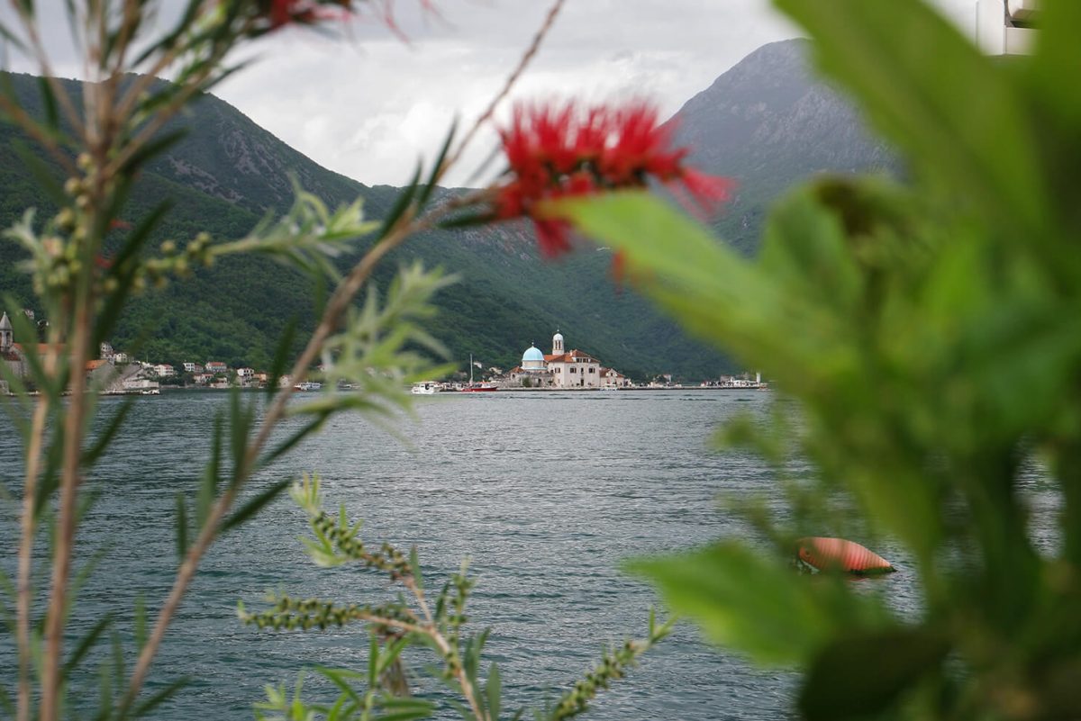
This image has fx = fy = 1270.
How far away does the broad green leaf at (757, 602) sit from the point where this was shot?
593 mm
